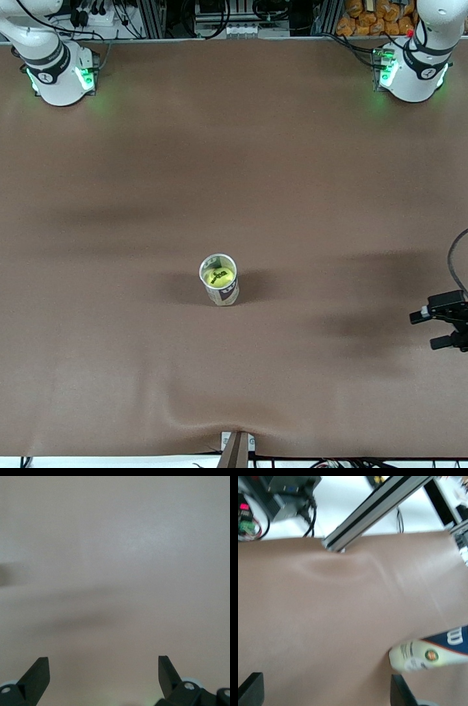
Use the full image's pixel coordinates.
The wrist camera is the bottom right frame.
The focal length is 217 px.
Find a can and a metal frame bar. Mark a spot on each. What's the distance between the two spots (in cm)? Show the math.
Can: pixel (440, 649), depth ~ 45.7 cm
Metal frame bar: pixel (384, 505), depth ~ 42.2 cm
Difference in the image plane ~ 31.7 cm
Depth difference = 45.7 - 42.2 = 3.5 cm
Distance = sqrt(difference in the image plane**2 + depth difference**2) = sqrt(31.7**2 + 3.5**2) = 31.9 cm
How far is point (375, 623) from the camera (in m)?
0.579
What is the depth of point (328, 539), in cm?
53.2
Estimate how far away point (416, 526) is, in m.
1.061
